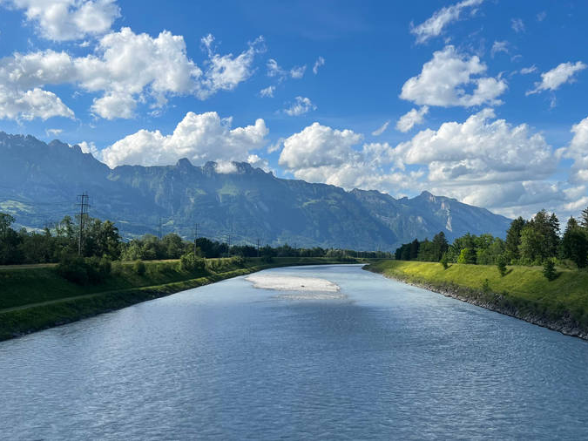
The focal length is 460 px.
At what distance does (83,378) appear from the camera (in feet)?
126

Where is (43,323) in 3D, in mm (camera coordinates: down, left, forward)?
(13914, 33719, 63179)

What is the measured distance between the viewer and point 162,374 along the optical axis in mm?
39588

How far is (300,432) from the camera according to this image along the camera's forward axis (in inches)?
1042

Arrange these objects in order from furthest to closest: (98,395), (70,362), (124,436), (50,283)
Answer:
1. (50,283)
2. (70,362)
3. (98,395)
4. (124,436)

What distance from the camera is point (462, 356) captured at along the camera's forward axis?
4625 cm

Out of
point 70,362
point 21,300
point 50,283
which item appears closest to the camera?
point 70,362

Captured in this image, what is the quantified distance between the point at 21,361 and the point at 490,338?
169 ft

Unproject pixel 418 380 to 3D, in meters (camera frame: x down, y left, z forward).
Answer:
(13.37, -10.45, 37.75)

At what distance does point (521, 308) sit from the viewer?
76661mm

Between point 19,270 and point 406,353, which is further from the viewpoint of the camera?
point 19,270

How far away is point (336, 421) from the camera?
1123 inches

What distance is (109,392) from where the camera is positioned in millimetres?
34699

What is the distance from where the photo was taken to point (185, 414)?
29.9m

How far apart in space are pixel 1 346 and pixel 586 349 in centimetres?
6374

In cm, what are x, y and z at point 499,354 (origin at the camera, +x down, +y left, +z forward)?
(1416, -2181, 4742)

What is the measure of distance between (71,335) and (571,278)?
77.1 meters

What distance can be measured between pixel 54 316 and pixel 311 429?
5364cm

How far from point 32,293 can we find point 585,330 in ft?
262

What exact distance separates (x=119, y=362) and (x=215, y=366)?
30.5 feet

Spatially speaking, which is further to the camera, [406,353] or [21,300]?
[21,300]

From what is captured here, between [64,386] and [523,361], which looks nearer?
[64,386]

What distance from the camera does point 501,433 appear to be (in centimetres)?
2651
